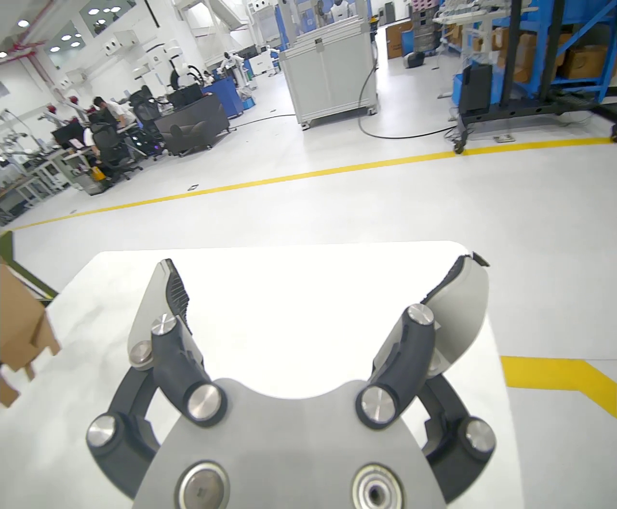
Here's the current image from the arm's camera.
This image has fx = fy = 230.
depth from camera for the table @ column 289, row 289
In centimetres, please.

Around 41.4cm.

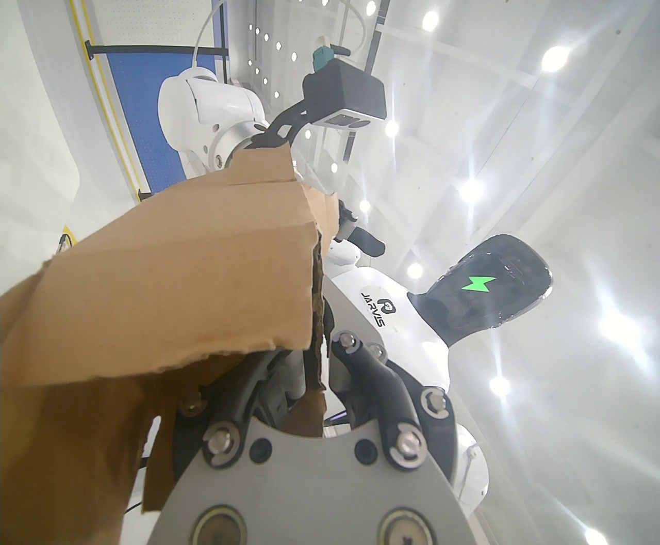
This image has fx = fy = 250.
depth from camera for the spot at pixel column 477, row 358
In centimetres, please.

Around 350.5cm.

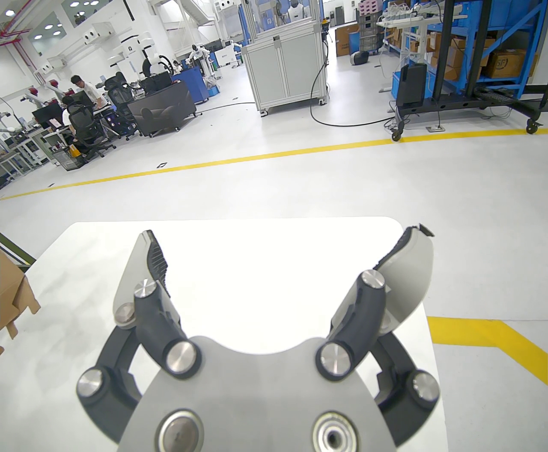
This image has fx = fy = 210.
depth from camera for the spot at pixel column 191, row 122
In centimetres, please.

Around 360.9cm.

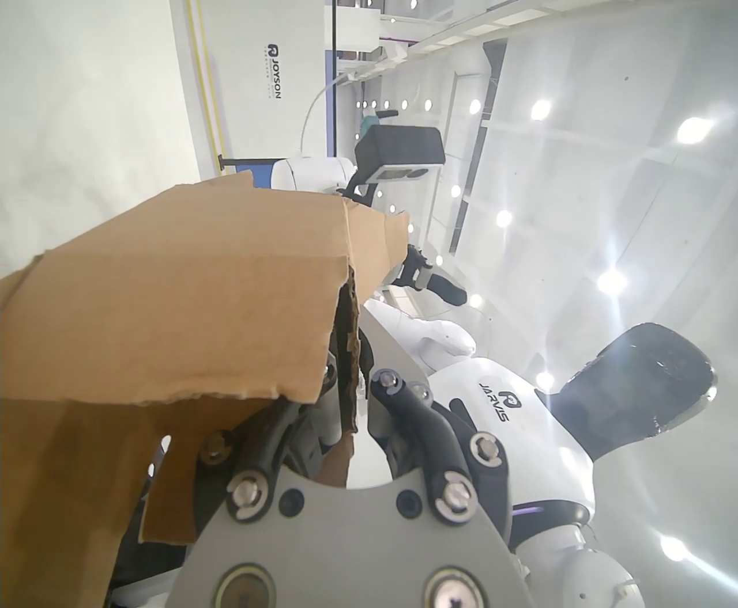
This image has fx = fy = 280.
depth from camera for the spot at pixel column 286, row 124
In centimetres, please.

Around 256.7cm.

